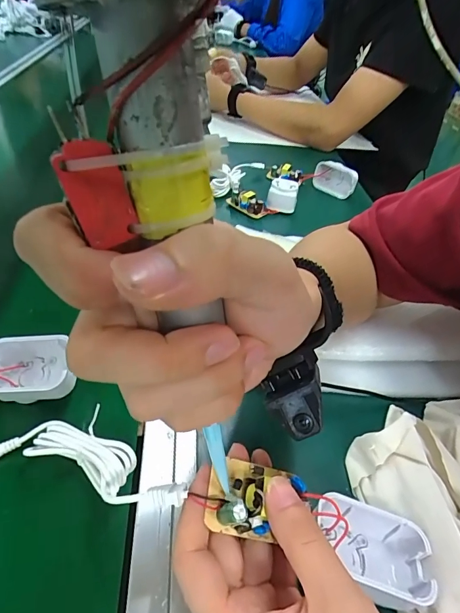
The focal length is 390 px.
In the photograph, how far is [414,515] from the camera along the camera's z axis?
24.6 cm

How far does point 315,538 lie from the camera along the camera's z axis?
180 mm

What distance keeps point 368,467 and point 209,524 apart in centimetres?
13.8

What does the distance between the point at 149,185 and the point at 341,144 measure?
0.816 meters

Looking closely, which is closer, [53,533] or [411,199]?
[53,533]

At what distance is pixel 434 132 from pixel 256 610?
1.045 meters

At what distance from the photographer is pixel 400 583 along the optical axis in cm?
23.3

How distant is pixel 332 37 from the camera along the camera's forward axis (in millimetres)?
894

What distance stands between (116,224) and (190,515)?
0.519 feet

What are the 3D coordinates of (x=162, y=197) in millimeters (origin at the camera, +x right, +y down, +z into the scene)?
(-19, -31, 109)

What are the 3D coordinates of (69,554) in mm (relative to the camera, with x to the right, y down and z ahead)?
(-91, 142, 220)

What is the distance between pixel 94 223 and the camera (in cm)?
11.1

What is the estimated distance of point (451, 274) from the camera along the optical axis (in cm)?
31.2

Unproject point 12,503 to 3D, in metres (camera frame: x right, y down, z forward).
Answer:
(-0.143, 0.129, 0.254)

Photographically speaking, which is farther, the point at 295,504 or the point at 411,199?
the point at 411,199

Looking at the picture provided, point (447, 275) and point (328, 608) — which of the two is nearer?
point (328, 608)

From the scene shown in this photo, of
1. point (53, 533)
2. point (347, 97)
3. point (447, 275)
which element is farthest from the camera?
point (347, 97)

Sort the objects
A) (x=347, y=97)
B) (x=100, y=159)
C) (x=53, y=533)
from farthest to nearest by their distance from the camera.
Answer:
(x=347, y=97) → (x=53, y=533) → (x=100, y=159)

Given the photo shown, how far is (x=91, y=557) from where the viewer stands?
0.730 feet

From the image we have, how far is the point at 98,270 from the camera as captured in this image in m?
0.109

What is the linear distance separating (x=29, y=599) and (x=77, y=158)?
234mm

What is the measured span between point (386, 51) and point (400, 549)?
0.820 m

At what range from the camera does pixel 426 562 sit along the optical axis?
0.749 ft
